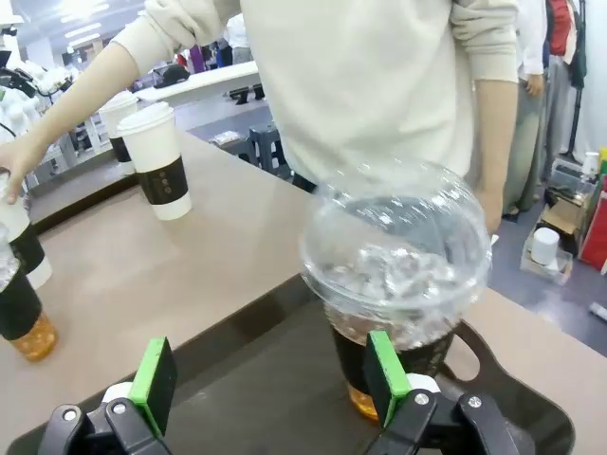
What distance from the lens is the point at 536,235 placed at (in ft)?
4.646

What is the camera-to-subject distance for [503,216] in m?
1.878

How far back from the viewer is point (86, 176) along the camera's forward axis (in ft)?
2.420

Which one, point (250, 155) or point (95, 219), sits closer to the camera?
point (95, 219)

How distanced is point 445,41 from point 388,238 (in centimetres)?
39.7

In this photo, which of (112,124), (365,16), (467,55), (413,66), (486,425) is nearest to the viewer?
(486,425)

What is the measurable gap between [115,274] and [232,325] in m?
0.225

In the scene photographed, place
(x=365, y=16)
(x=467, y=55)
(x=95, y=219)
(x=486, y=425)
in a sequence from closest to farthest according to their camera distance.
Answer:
(x=486, y=425), (x=365, y=16), (x=467, y=55), (x=95, y=219)

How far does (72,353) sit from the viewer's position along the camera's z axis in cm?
30.4

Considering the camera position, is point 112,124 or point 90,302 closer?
point 90,302

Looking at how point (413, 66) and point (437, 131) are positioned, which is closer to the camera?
point (413, 66)

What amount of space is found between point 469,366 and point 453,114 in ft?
1.222

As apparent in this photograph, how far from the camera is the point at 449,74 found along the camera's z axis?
1.380ft

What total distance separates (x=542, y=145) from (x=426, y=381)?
89.27 inches

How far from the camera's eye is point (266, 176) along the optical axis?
0.598 metres

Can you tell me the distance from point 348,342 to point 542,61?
1.693 m

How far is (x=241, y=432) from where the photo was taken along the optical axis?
0.231m

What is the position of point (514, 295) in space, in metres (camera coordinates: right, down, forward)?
(0.986, 0.270, 1.377)

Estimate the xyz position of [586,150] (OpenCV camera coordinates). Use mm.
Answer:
(2501, -771, 2209)

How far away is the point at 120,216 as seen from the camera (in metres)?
0.544

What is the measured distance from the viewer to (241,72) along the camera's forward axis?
202.2 cm

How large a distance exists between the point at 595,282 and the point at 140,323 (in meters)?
2.033

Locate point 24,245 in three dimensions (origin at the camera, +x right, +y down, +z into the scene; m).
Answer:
(-0.396, 0.012, 0.370)
